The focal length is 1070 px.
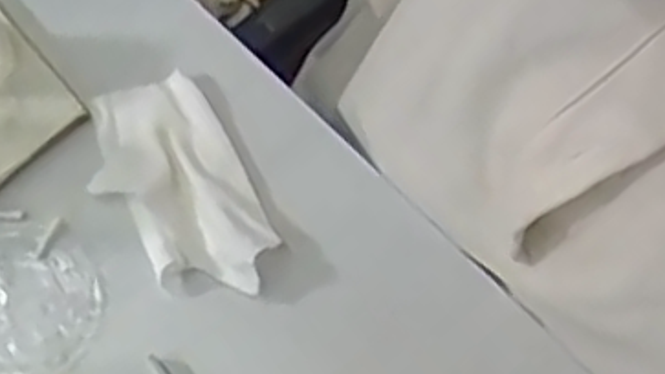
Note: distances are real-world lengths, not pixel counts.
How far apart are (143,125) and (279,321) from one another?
8.5 centimetres

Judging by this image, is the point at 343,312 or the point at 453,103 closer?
the point at 453,103

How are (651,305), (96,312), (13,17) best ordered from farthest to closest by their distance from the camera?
1. (13,17)
2. (96,312)
3. (651,305)

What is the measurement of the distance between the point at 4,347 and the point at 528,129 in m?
0.183

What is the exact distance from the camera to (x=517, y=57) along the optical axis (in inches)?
11.72

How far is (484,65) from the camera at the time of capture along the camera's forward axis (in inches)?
12.16

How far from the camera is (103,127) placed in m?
0.376

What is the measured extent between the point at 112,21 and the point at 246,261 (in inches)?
4.54

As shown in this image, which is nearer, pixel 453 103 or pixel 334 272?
pixel 453 103

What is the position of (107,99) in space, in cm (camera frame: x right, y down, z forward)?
(-8.1, -3.1, 38.0)

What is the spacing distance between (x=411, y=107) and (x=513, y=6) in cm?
5.7

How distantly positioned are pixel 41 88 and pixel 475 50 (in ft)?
0.517

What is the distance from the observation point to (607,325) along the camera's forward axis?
29.1 centimetres

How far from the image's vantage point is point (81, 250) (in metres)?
0.362

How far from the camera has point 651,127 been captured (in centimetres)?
26.6

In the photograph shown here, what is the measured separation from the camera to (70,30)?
1.305ft

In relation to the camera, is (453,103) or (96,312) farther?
(96,312)

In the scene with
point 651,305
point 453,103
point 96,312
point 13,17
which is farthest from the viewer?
point 13,17

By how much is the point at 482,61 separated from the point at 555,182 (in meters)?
0.043

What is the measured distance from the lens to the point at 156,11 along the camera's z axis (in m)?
0.406

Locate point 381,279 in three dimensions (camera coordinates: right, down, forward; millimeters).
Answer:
(17, 32, 369)

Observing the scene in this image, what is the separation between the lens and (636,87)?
268 mm

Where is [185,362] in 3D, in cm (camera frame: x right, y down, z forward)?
(-4.8, 5.8, 35.0)
